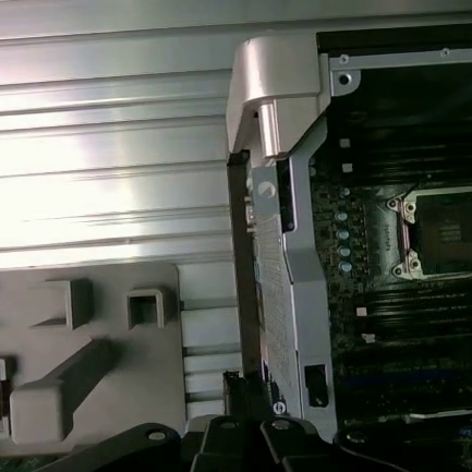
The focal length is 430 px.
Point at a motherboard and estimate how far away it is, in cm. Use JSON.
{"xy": [440, 220], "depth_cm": 35.5}
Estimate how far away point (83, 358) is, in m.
0.30
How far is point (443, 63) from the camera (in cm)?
20.8
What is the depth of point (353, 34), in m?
0.20
